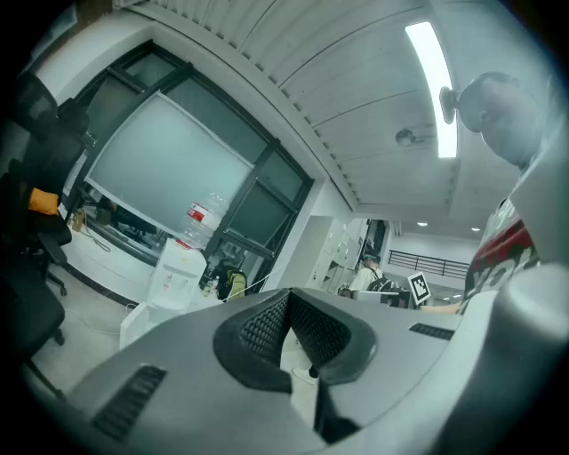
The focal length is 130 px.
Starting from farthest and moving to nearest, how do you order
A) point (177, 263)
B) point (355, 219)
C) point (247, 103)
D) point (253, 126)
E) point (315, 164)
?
1. point (355, 219)
2. point (315, 164)
3. point (253, 126)
4. point (247, 103)
5. point (177, 263)

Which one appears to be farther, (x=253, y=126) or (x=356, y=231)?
(x=356, y=231)

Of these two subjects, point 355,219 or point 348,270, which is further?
point 355,219

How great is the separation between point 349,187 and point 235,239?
2288mm

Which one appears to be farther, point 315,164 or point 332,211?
point 332,211

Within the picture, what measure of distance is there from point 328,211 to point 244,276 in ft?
5.53

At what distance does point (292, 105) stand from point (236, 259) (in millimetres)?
2254

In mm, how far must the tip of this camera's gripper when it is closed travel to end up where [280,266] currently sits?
1814

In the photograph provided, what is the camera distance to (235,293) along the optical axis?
1350 millimetres

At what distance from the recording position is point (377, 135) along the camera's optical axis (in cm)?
128.0

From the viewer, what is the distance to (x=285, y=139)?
1.72 m

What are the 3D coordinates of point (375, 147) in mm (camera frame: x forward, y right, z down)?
(1450, 1202, -1046)

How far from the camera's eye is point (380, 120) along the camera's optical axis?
1.09 metres

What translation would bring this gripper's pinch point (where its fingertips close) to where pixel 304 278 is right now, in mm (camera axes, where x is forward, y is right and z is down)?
(1379, 212, 556)

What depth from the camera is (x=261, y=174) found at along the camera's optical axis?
73.69 inches

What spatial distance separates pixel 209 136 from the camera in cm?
129.1

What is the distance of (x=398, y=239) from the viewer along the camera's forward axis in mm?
6208

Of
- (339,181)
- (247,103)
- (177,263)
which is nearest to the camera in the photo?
(177,263)

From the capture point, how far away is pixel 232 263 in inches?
70.53

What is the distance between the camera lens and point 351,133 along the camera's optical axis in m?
1.46

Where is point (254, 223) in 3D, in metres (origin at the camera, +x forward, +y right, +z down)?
(1.932, -0.450, -0.038)

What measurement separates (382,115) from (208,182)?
210.6cm

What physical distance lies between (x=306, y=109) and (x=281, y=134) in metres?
0.48

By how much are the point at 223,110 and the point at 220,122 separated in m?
0.20

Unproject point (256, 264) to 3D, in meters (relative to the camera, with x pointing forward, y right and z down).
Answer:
(2.041, -0.456, 0.603)

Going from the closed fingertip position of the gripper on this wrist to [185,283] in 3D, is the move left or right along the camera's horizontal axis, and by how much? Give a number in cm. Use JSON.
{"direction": "left", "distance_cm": 69.6}

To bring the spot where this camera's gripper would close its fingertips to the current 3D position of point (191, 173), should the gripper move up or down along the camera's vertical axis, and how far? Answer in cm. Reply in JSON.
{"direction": "up", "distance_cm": 63.4}
